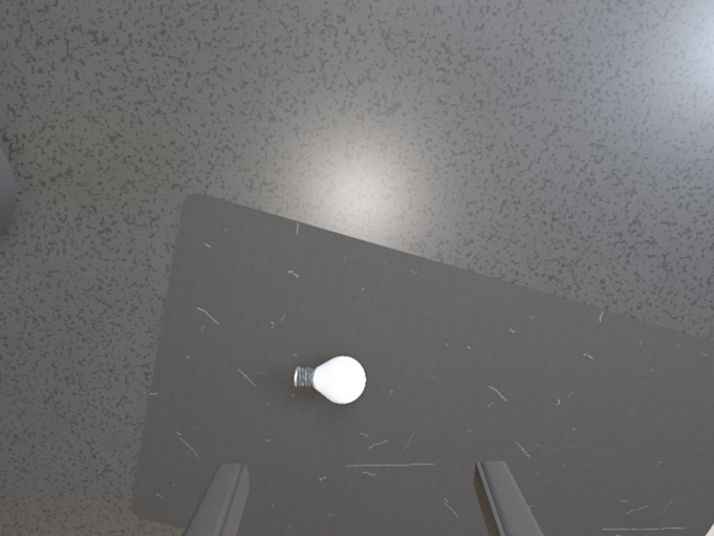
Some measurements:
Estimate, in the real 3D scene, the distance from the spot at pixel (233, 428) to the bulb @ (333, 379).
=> 4.1 in.
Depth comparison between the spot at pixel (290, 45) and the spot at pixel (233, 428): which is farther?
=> The spot at pixel (233, 428).
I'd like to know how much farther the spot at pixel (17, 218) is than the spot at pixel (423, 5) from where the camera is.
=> 1.7 in.
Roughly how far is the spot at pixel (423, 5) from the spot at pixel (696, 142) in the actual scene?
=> 7.4 in.
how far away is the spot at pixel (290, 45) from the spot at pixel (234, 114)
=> 2.1 in.
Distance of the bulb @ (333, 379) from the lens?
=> 11.4 in.
